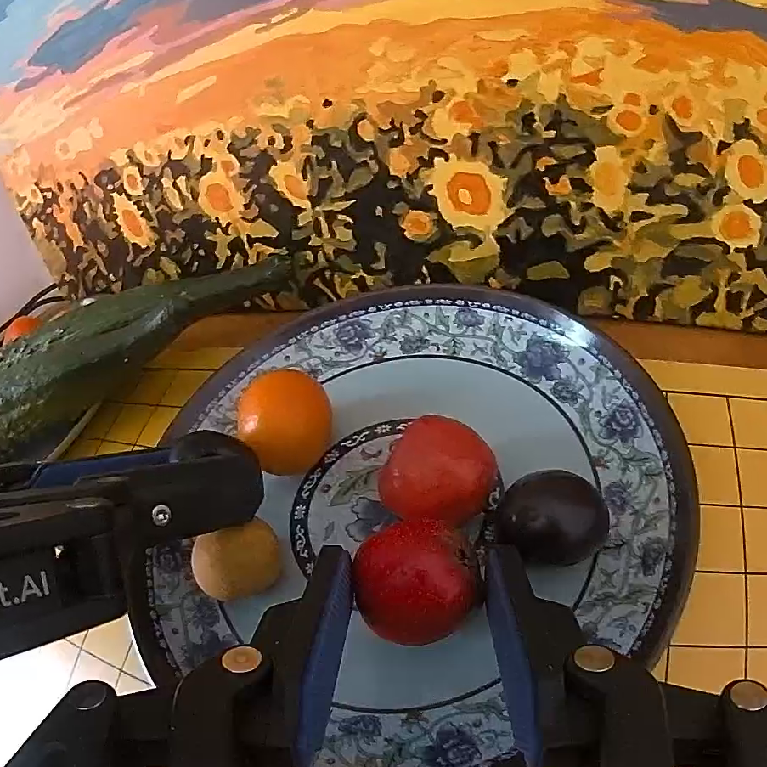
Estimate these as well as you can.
Query: Can you estimate how wide the orange at pixel (281, 409) actually is? No need to be exact. Write numbers in words.
Result: three centimetres
Query: Can you tell me whether the red fruit at pixel (442, 466) or the orange at pixel (281, 409) is closer to the camera?
Result: the red fruit
Query: Need depth of the sunflower painting from the camera. No need to be exact. Write numbers in words.
Result: twelve centimetres
